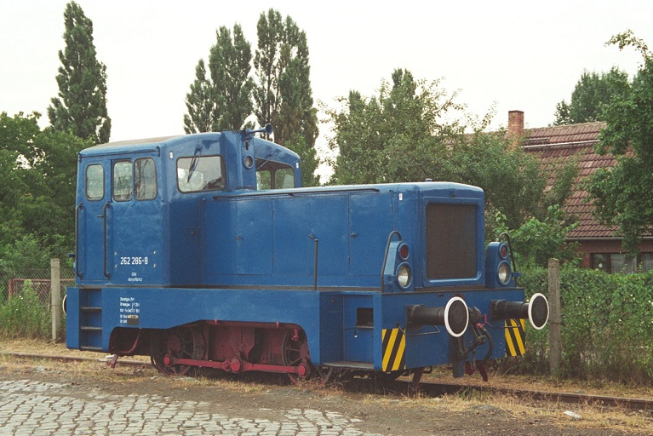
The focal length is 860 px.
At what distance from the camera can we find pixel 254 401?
8631mm

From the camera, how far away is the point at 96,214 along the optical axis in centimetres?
1098

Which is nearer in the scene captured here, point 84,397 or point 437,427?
point 437,427

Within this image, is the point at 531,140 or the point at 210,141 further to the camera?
the point at 531,140

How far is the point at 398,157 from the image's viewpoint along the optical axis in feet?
66.8

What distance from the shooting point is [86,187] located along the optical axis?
11098 mm

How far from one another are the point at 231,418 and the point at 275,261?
2715mm

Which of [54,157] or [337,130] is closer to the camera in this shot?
[337,130]

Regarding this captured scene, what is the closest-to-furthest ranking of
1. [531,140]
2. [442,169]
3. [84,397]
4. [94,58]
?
[84,397] → [442,169] → [531,140] → [94,58]

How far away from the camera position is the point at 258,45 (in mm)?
43989

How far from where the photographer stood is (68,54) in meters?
38.1

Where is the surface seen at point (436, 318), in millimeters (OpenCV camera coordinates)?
(1110, 1020, 8674)

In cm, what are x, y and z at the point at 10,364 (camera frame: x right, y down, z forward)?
(-447, 208, 1203)

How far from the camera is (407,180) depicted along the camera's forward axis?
19987 mm

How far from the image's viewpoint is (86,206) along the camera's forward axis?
36.4 feet

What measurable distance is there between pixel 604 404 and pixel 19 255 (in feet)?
43.7

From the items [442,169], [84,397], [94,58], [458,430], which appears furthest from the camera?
[94,58]

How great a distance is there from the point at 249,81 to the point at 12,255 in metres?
25.4

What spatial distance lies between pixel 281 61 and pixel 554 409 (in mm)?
37157

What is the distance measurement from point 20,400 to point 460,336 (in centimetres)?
463

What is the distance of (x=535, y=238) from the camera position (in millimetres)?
15035

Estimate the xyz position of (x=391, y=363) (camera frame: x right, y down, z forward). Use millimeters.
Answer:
(648, 1454, 8575)

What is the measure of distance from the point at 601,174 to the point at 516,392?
8891 mm
